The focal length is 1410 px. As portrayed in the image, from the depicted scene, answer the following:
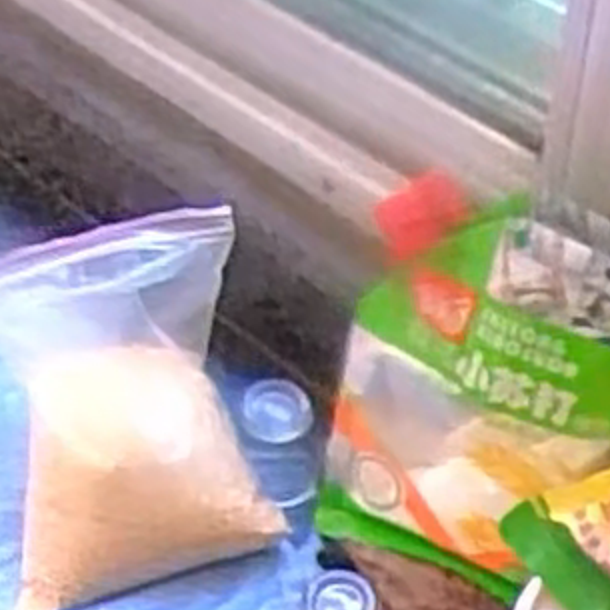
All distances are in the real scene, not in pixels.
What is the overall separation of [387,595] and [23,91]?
0.396 m

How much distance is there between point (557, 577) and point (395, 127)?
253 millimetres

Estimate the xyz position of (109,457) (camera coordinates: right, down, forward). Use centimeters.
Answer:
(-9.2, 7.1, 66.2)

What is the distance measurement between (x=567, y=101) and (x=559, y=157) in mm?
26

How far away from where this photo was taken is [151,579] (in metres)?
0.673

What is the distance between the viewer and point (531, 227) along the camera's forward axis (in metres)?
0.576

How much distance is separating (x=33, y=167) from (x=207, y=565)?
0.314 metres

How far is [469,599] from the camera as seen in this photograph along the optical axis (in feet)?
2.138

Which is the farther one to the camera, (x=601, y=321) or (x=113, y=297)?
(x=113, y=297)

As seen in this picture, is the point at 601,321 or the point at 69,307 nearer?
the point at 601,321

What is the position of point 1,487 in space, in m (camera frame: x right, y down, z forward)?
(-0.156, 0.094, 0.725)

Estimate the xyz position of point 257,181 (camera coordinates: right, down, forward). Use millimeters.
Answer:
(-26, -68, 765)

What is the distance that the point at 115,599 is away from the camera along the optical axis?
0.669 meters

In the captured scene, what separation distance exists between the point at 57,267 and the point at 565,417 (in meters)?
0.284

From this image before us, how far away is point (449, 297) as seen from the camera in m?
0.604

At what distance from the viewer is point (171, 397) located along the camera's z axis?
0.705 m

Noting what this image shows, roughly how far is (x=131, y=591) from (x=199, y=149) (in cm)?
25.6

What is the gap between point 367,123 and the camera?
0.734 m

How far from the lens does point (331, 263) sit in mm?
744

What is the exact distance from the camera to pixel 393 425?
0.658m
